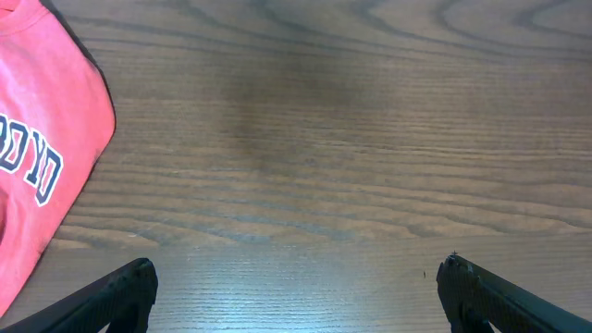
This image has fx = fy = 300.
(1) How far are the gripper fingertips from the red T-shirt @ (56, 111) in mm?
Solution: Distance is 288 millimetres.
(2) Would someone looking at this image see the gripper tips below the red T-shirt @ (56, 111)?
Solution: Yes.
